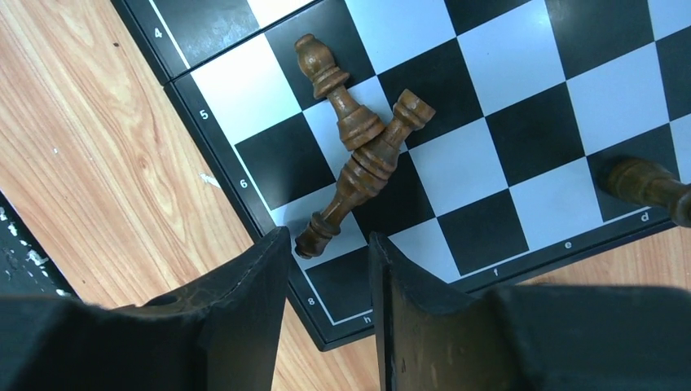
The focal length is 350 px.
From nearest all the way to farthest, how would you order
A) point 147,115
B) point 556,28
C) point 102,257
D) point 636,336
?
point 636,336 → point 556,28 → point 147,115 → point 102,257

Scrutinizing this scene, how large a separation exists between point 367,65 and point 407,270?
0.08m

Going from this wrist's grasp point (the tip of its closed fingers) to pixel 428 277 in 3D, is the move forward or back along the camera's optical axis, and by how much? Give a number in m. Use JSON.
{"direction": "back", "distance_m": 0.057}

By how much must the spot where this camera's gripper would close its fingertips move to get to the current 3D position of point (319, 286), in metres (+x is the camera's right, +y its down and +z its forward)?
(-0.004, 0.025, 0.012)

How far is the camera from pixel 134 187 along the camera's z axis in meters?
0.17

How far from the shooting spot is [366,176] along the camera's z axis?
0.13 m

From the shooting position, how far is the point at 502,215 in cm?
14.7

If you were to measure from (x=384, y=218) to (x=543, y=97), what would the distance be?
7.7 centimetres

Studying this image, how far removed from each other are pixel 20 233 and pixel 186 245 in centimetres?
8.7

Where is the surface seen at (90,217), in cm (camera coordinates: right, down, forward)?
(-12.5, 1.2, 17.3)

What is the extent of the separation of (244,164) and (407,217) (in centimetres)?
7.2

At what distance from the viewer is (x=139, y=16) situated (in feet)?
0.42

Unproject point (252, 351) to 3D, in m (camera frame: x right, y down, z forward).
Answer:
(-0.022, 0.039, 0.087)

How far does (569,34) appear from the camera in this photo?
125mm

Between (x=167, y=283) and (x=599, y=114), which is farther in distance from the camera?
(x=167, y=283)

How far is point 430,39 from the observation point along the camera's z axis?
127 millimetres

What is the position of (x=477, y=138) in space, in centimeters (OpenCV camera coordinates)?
(5.3, -2.2, 13.7)

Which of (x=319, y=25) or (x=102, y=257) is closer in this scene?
(x=319, y=25)

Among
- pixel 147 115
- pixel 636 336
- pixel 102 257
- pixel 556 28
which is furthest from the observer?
pixel 102 257

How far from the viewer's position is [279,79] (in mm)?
134

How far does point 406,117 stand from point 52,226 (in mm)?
183

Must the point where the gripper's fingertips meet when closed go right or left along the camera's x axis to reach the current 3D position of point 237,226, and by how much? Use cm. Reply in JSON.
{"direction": "left", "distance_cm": 4.5}

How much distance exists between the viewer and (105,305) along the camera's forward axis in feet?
0.62

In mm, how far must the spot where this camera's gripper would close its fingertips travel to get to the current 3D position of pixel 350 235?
10

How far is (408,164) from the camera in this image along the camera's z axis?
142 mm

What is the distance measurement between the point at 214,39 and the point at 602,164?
0.16 m

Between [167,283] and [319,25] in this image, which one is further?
[167,283]
